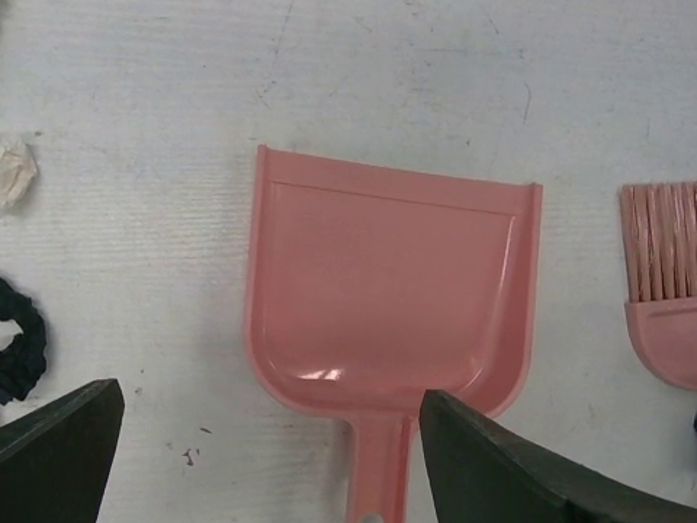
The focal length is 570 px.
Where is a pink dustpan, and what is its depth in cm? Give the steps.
Location: (392, 278)
Endpoints: (254, 366), (519, 387)
Size in the image = √((519 − 254)² + (387 − 366)²) = 266 px
Physical size ≈ 12.8 cm
Distance from the camera = focal length × physical size ÷ size in the image = 570 × 12.8 ÷ 266 = 27.4 cm
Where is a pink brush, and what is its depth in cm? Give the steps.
Location: (689, 231)
Endpoints: (687, 183), (687, 388)
Size in the image = 388 − 183 = 205 px
Physical size ≈ 11.0 cm
Distance from the camera = focal length × physical size ÷ size in the image = 570 × 11.0 ÷ 205 = 30.6 cm
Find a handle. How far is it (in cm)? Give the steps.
Location: (379, 438)
Endpoints: (348, 503), (404, 508)
Size in the image = √((404 − 348)² + (508 − 503)²) = 56 px
Physical size ≈ 2.7 cm
Distance from the camera = focal length × physical size ÷ size in the image = 570 × 2.7 ÷ 56 = 27.5 cm
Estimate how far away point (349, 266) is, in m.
0.290
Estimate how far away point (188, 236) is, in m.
0.283
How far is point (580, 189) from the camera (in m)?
0.298
